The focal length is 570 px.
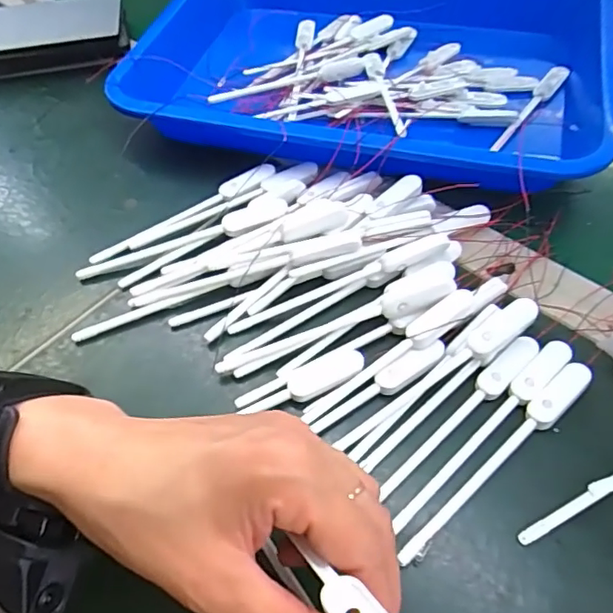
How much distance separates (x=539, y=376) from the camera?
30.9cm

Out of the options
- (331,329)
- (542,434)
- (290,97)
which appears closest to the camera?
(542,434)

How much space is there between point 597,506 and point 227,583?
18.5 centimetres

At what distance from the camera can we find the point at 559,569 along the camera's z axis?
0.863 ft

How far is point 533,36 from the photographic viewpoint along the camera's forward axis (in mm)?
517

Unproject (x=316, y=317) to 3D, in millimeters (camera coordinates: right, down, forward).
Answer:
(6, 6, 344)

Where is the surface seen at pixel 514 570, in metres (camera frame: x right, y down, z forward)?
(0.097, 0.123, 0.265)

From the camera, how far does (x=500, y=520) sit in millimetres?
276

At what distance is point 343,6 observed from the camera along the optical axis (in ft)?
1.795

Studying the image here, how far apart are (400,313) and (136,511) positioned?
0.190m

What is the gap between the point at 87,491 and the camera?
0.198m

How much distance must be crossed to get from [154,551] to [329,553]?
59 mm

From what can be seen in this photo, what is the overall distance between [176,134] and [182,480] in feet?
1.050

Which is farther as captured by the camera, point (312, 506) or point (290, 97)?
point (290, 97)

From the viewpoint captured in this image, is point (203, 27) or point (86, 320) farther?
point (203, 27)

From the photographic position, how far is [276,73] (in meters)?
0.478

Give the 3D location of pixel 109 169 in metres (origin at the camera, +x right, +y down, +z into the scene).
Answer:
(-0.153, -0.107, 0.441)

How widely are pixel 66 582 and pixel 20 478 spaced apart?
0.050 m

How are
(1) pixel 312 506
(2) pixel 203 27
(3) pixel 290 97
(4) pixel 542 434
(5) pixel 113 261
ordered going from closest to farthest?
(1) pixel 312 506 → (4) pixel 542 434 → (5) pixel 113 261 → (3) pixel 290 97 → (2) pixel 203 27

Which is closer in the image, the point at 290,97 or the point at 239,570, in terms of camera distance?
the point at 239,570

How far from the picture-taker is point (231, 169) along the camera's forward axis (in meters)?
0.424

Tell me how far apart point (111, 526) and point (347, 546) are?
81mm

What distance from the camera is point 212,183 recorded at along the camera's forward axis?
419mm
